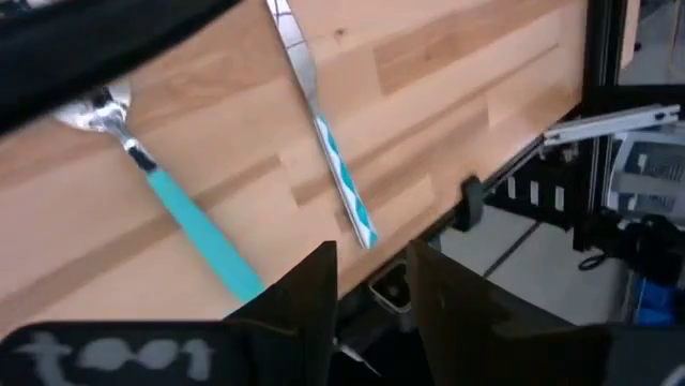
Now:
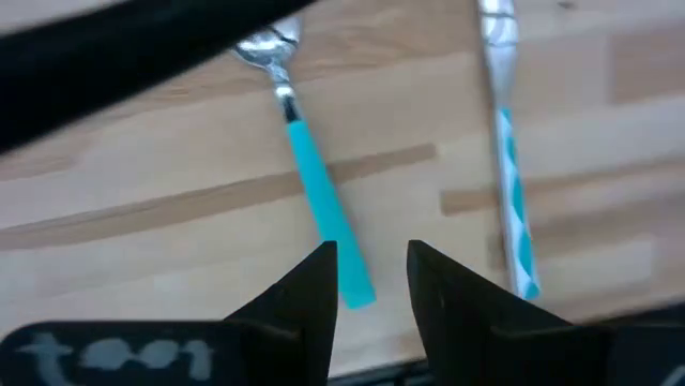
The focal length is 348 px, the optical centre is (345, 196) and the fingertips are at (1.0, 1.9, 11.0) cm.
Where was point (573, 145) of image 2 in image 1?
[370, 128]
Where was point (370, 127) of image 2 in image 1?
[220, 155]
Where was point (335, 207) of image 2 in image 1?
[212, 231]
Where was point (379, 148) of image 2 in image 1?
[232, 170]
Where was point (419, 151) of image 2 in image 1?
[265, 163]
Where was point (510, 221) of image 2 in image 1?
[345, 194]
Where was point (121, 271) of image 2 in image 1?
out of view
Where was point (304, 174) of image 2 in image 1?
[175, 213]
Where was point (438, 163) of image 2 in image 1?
[282, 168]
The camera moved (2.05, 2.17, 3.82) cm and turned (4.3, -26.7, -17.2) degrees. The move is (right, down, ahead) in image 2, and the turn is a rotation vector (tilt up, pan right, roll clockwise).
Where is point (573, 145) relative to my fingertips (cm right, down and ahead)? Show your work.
Same point in image 1: (370, 128)
Lens distortion: small
With the camera's turn undone = (370, 128) rotated by (-4.3, 26.7, 17.2) degrees = (568, 185)
Disparity in y = 185 - 145 = 40 px
Pixels from centre = 185 - 196 = -11 px
Depth = (focal length * move down - pixels from centre * move ahead) / disparity = (348 * 2.17 - (-11) * 3.82) / 40 = (755.16 - (-42.02)) / 40 = 797.18 / 40 = 19.9 cm
Right of the camera ≈ 13.2 cm
Down from the camera ≈ -3.0 cm
From the fingertips = (right, down, depth) - fingertips = (13.2, -3.0, 19.9) - (1.0, 1.9, 11.0) = (12.2, -4.9, 8.9) cm
Would the fingertips close on that exact spot? no
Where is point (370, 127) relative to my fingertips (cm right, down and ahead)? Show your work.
Same point in image 1: (220, 155)
Lens distortion: small
With the camera's turn undone = (220, 155) rotated by (-4.3, 26.7, 17.2) degrees = (398, 173)
Disparity in y = 173 - 127 = 46 px
Pixels from centre = 173 - 196 = -23 px
Depth = (focal length * move down - pixels from centre * move ahead) / disparity = (348 * 2.17 - (-23) * 3.82) / 46 = (755.16 - (-87.86)) / 46 = 843.02 / 46 = 18.3 cm
Right of the camera = (x - centre x) * depth / focal length = (370 - 345) * 18.3 / 348 = 1.3 cm
Down from the camera = (y - centre y) * depth / focal length = (127 - 196) * 18.3 / 348 = -3.6 cm
From the fingertips = (right, down, depth) - fingertips = (1.3, -3.6, 18.3) - (1.0, 1.9, 11.0) = (0.3, -5.5, 7.3) cm
Would the fingertips close on that exact spot? no
